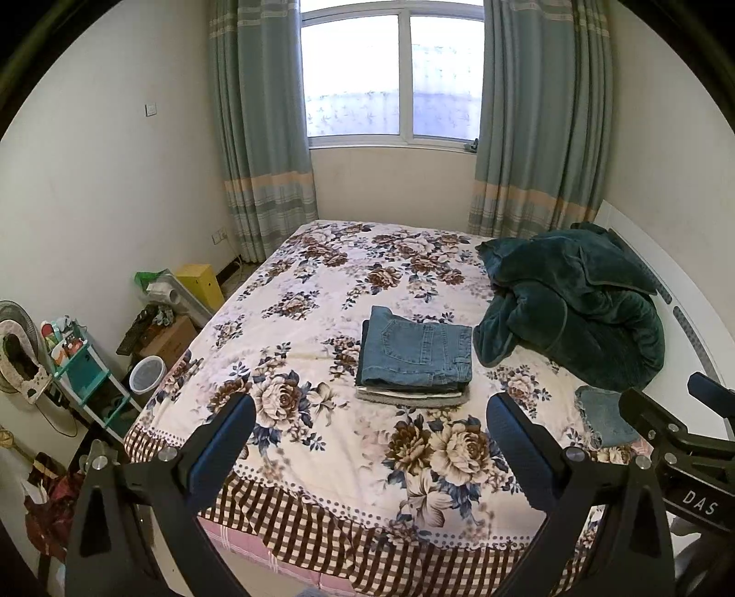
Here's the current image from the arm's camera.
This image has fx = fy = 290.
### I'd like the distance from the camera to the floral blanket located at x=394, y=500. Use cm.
57.2 cm

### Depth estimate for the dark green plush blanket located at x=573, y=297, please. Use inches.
31.4 in

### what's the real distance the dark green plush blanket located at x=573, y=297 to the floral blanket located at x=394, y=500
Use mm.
844 mm

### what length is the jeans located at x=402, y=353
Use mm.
295 mm

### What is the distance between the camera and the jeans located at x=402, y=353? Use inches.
29.2 in

